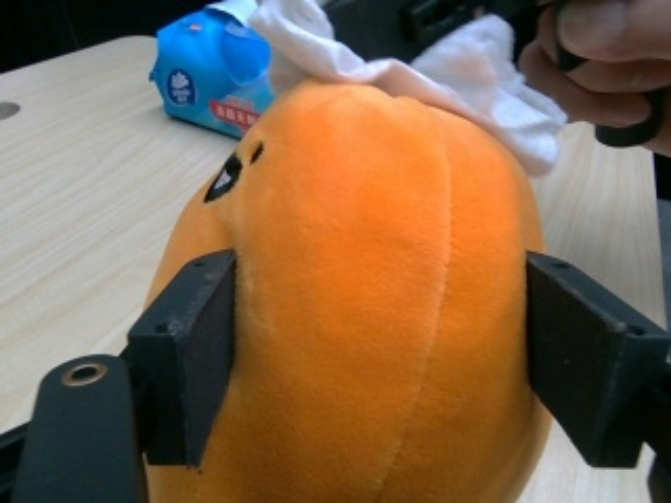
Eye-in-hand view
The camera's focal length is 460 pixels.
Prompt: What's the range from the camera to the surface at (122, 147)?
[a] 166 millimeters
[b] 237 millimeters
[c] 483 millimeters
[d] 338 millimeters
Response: [d]

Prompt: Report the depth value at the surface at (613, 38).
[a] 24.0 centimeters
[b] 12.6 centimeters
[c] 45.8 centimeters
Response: [b]

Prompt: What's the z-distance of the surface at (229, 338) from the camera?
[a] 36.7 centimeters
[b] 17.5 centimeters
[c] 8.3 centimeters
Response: [c]

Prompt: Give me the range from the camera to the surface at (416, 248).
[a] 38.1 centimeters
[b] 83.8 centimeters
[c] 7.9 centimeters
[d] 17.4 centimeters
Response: [c]

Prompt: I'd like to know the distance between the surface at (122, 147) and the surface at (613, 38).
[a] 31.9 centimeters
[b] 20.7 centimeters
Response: [a]

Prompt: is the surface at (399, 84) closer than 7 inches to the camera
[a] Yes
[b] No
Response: [a]

